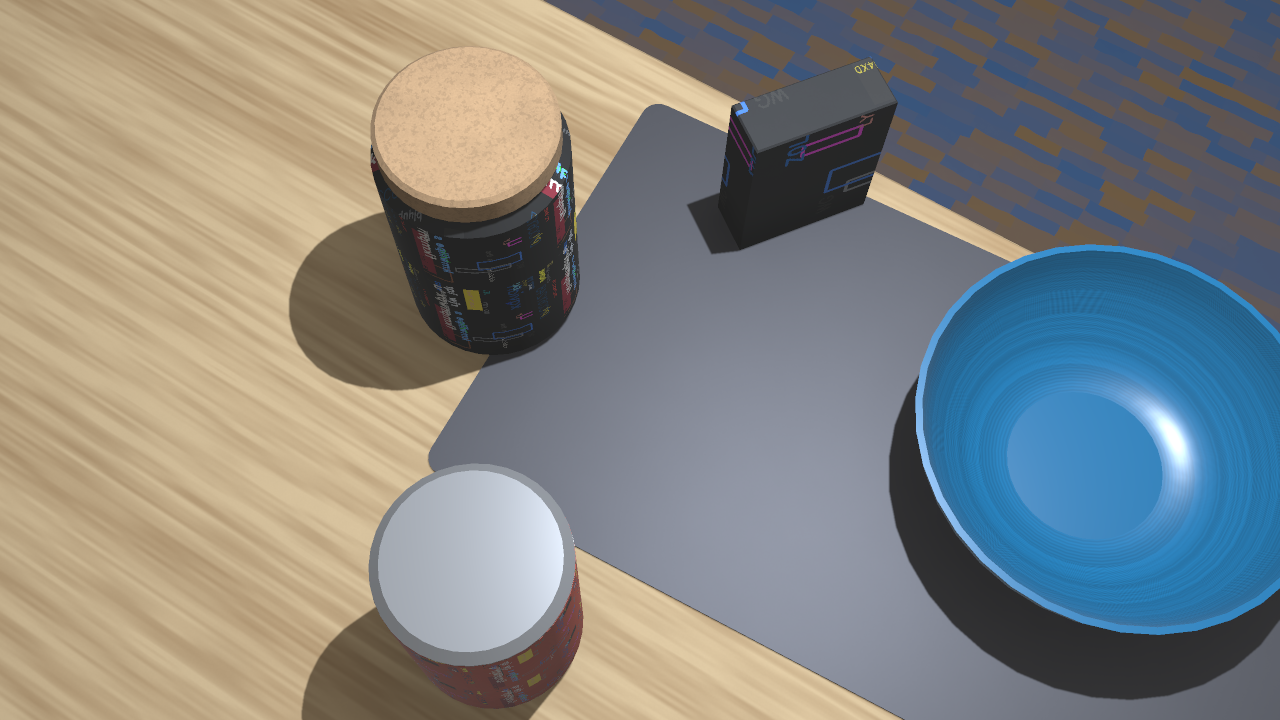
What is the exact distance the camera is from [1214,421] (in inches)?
23.22

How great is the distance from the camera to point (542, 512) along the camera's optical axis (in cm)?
47.1

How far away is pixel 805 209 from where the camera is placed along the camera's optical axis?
0.625 m

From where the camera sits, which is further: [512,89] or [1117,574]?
[1117,574]

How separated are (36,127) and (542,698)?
0.386 m

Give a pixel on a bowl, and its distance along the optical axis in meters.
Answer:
[1109, 438], 0.597 meters

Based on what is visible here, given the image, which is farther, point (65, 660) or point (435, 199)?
point (65, 660)

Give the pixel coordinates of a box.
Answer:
(804, 151)

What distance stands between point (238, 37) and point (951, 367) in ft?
1.319

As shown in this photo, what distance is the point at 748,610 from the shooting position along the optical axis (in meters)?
0.568

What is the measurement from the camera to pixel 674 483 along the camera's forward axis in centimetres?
59.0

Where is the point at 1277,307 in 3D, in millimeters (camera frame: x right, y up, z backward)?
(766, 63, -1569)

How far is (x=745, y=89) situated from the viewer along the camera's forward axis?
1.682 meters

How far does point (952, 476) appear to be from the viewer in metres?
0.573

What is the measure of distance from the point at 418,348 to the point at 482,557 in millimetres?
176

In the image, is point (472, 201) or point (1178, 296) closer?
point (472, 201)

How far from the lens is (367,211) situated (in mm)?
644

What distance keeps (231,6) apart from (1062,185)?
1.199 m

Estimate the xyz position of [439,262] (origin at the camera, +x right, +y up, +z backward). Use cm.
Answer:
(-8.1, 3.9, -52.6)
